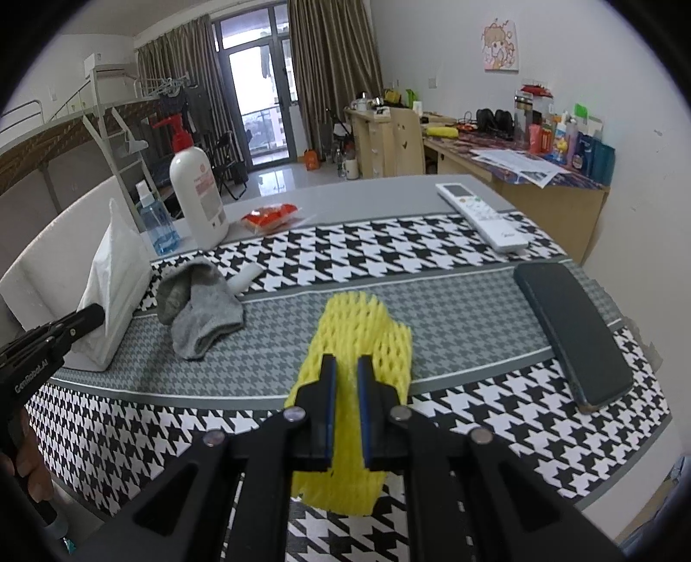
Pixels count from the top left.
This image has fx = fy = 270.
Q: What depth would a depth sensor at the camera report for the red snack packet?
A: Roughly 328 mm
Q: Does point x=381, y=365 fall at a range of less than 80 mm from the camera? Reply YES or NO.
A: NO
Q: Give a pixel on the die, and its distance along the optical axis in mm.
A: Die not visible
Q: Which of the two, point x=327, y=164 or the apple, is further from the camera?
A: Not in this picture
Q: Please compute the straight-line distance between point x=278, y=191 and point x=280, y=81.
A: Roughly 1815 mm
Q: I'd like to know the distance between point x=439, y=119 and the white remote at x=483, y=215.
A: Roughly 1599 mm
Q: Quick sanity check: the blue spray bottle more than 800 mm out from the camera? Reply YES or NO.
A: NO
